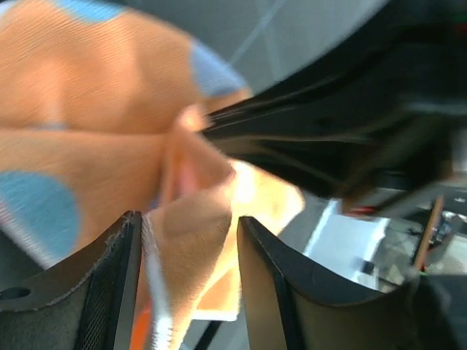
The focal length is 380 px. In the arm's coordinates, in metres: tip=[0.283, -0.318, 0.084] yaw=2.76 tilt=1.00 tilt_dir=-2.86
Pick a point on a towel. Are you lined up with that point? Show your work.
Towel: at (68, 102)
Going straight down, the gripper lands at: (188, 218)
Offset right in the picture ≈ -0.012 m
Offset up in the picture ≈ 0.041 m
Picture right, in the arm's axes = (cos(yaw), sin(yaw)) = (cos(2.76), sin(2.76)) = (-0.928, 0.372)
Picture up, in the arm's axes = (-sin(yaw), cos(yaw)) = (-0.372, -0.928)
Move = offset right × picture right + offset up × picture up = -0.012 × (-0.928, 0.372) + 0.041 × (-0.372, -0.928) = (-0.004, -0.043) m
Target = tip + move = (0.283, -0.318) + (-0.004, -0.043) = (0.279, -0.361) m
Length of the move = √((-0.004)² + (-0.043)²) = 0.043 m
Lined up (within 0.02 m)? 0.043 ≥ 0.02, so no
